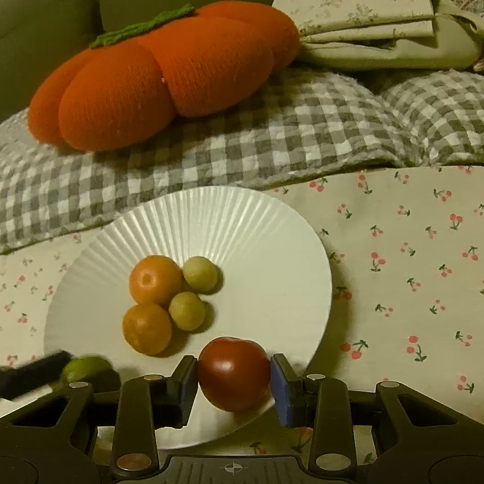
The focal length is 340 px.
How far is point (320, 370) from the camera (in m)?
0.21
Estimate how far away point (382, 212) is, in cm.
27.6
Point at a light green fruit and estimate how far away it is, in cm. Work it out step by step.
Pixel: (187, 310)
Edge pixels: (174, 297), (200, 326)
Span in pixels = sqrt((200 - 174)**2 + (326 - 297)**2) = 39 px
Real span ~ 2.7 cm
Distance from the camera = focal length * real span / span in pixels = 340 * 2.7 / 39 = 23.5 cm
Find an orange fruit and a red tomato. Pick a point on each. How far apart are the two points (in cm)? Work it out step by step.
Orange fruit: pixel (146, 323), depth ~ 22.1 cm
Red tomato: pixel (232, 365), depth ~ 13.5 cm
Difference across the image ~ 5.8 cm
Depth difference = 22.1 - 13.5 = 8.6 cm
Distance = sqrt(difference across the image**2 + depth difference**2) = sqrt(5.8**2 + 8.6**2) = 10.4 cm
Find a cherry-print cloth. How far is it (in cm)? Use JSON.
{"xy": [457, 300], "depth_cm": 21.1}
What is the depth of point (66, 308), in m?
0.25
